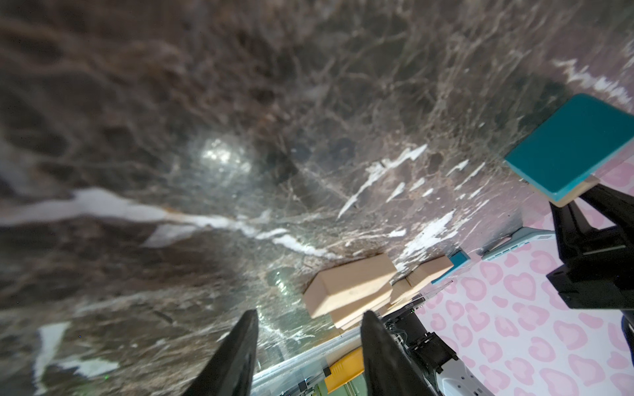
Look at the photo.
* **the surface at column 514, row 342 z distance from camera:** 66 centimeters
* **the surface at column 219, row 350 depth estimate:** 7 centimeters
* **measured depth of the surface at column 565, row 117:** 11 centimeters
* **the surface at column 440, row 177 compared to the surface at column 541, row 337, nearer:** the surface at column 440, row 177
* **larger camera distance the surface at column 499, row 90 or the surface at column 524, row 313:** the surface at column 524, row 313
